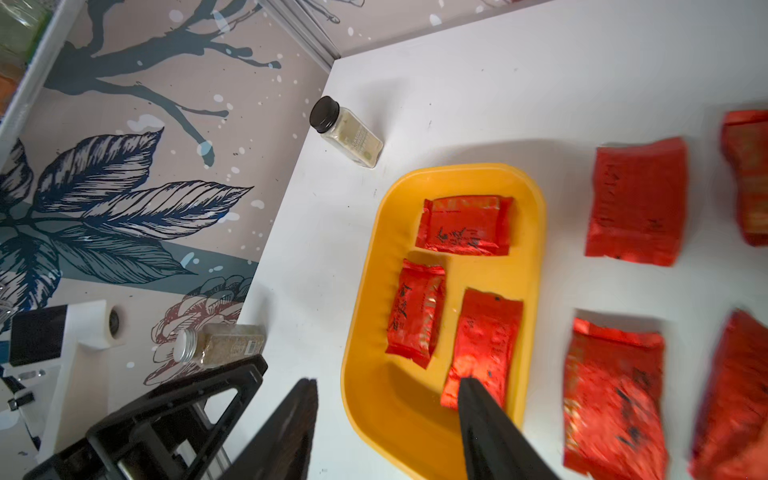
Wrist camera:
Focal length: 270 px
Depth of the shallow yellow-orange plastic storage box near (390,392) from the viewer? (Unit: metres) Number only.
0.292

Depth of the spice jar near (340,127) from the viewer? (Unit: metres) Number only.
0.345

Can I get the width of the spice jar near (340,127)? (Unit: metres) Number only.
0.046

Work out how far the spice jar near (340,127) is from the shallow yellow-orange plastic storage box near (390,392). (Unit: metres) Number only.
0.300

